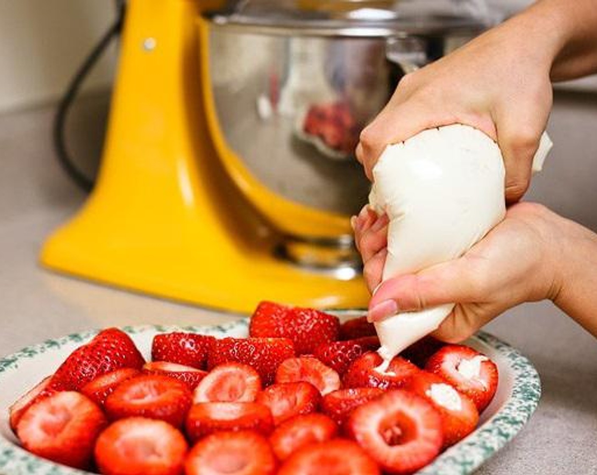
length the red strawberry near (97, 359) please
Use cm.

5.0 cm.

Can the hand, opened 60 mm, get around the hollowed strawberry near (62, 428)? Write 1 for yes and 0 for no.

1

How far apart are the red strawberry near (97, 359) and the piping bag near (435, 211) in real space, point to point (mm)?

202 mm.

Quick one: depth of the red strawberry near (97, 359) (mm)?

850 mm.

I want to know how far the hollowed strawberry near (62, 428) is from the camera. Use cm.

78.0 cm.

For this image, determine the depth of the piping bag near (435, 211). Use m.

0.808 m.

